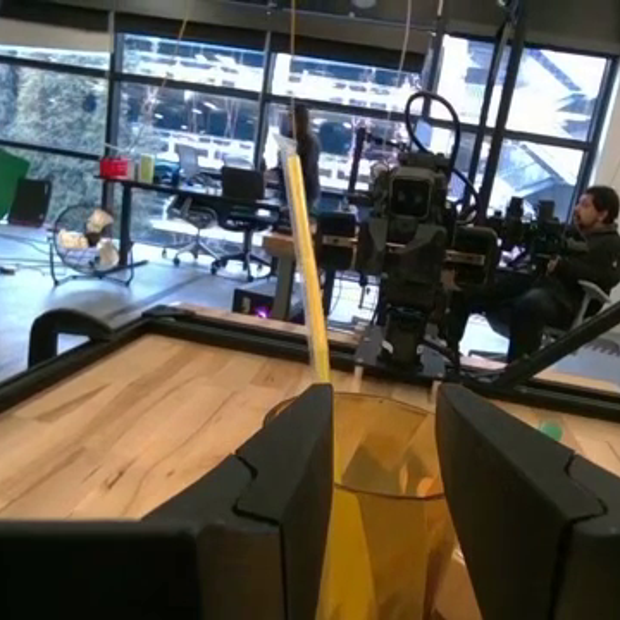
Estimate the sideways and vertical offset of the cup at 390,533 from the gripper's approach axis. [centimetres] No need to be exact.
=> It's 1 cm right and 9 cm down in the gripper's frame.
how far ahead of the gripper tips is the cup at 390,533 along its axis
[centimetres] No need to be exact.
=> 6 cm or so.
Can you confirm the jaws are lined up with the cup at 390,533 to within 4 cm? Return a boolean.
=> false
